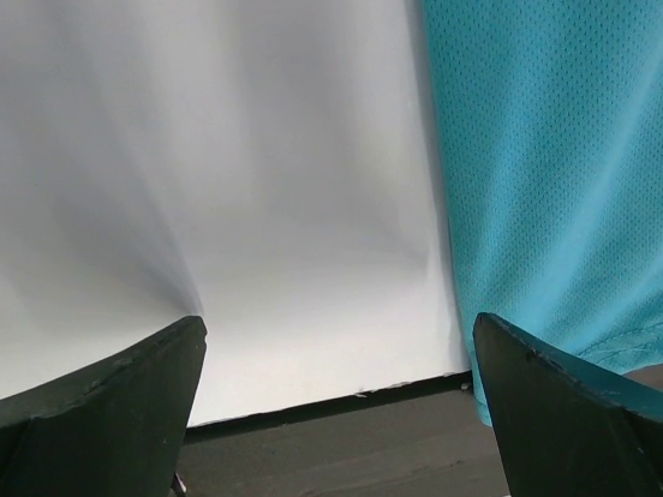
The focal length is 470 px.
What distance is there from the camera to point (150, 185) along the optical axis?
12.7 cm

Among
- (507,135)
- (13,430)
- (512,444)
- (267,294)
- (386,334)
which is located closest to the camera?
(13,430)

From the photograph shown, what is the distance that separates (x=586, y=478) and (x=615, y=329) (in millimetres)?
136

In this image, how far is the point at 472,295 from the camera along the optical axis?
0.172 m

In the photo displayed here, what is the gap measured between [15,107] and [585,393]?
13.4cm

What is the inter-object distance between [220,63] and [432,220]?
81mm

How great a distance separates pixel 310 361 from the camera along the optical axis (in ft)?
0.597

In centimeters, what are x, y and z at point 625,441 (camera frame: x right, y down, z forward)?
(4.4, 2.9, 6.8)

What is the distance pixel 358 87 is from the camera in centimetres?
12.5

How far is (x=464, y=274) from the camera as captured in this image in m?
0.167

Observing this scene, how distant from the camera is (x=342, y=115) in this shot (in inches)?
5.05

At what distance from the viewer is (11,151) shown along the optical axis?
11.4 cm

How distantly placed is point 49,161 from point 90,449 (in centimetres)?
7.2

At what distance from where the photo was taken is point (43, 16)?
3.96 inches

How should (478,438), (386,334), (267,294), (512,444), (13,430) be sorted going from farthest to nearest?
(478,438) → (386,334) → (267,294) → (512,444) → (13,430)

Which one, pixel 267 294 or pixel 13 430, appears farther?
pixel 267 294

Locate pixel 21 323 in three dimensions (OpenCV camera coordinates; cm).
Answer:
(-9.4, 2.3, 14.2)

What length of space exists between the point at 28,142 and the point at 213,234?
50 mm

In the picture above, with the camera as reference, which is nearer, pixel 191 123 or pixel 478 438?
pixel 191 123

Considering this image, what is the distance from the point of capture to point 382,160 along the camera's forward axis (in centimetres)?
13.9

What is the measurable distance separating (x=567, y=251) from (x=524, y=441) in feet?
0.272

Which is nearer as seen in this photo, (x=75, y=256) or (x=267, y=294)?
(x=75, y=256)

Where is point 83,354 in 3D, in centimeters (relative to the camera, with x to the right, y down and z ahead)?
(-8.1, 3.5, 15.4)
